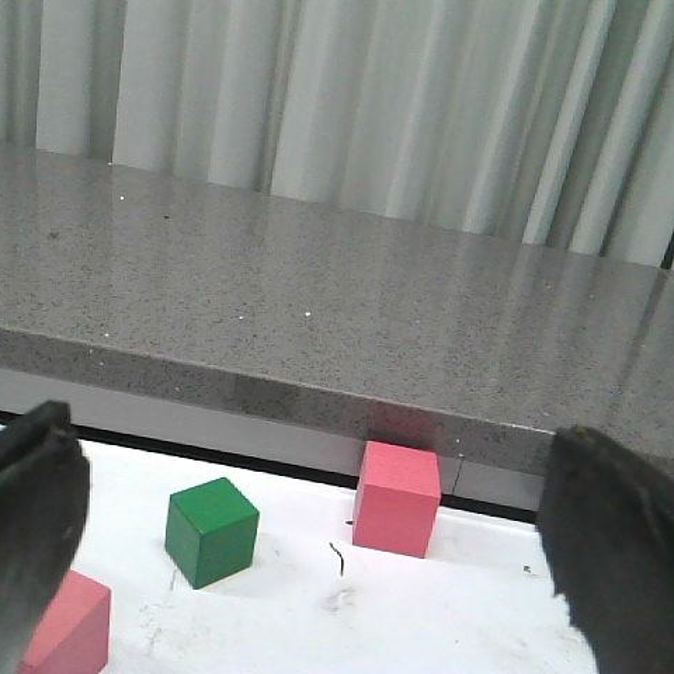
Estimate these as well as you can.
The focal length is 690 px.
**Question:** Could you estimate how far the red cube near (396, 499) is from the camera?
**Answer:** 52.9 centimeters.

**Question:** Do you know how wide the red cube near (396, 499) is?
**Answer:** 6.2 centimeters.

